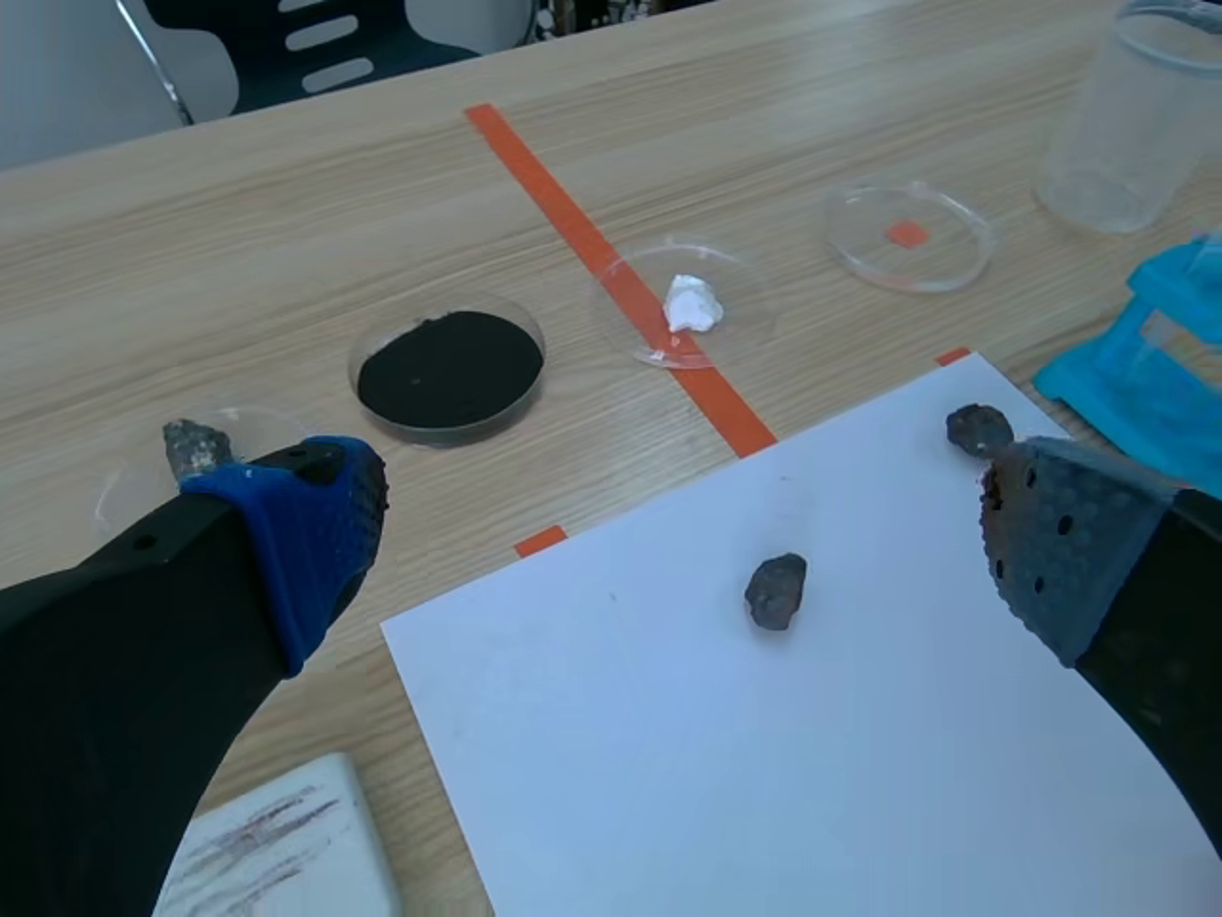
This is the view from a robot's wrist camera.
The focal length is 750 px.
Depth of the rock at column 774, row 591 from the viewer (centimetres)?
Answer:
Looks like 26.8 cm.
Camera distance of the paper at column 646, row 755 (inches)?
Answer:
I'd say 9.8 in.
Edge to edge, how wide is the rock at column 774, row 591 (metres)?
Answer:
About 0.018 m, judging by the image.
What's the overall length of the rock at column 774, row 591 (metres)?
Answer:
I'd guess 0.028 m.
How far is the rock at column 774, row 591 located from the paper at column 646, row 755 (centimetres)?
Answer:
That's roughly 7.2 cm.
